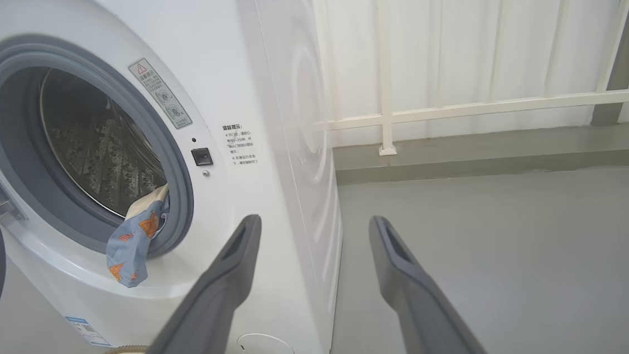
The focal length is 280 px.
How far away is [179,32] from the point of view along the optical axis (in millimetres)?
244

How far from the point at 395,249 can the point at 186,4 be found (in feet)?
0.869

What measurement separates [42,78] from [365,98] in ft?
3.053

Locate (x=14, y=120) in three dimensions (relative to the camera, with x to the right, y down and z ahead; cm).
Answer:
(-44.3, -8.3, 36.7)

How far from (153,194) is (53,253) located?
0.691 feet

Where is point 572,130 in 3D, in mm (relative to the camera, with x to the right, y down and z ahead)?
(1002, -181, 1047)

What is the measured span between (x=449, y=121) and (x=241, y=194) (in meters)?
1.063

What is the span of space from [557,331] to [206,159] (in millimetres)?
674

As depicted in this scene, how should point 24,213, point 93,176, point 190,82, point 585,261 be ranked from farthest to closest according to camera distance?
point 585,261
point 93,176
point 24,213
point 190,82

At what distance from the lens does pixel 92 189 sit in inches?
19.97

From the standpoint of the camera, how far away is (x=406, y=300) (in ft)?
0.232

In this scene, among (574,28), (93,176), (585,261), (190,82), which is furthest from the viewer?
(574,28)

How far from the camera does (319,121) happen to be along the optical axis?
1.815 ft

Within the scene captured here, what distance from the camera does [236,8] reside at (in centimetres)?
22.9

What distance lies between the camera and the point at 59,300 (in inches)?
20.15

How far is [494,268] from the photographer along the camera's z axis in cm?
64.2

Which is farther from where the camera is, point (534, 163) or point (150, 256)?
point (534, 163)

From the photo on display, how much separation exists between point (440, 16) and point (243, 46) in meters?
0.929

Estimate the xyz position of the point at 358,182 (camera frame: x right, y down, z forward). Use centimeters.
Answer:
(17.0, 2.2, 108.3)

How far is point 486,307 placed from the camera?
0.559m

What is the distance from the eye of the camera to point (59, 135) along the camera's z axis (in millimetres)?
462

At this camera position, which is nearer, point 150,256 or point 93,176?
point 150,256

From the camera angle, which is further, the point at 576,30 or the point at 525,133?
the point at 525,133
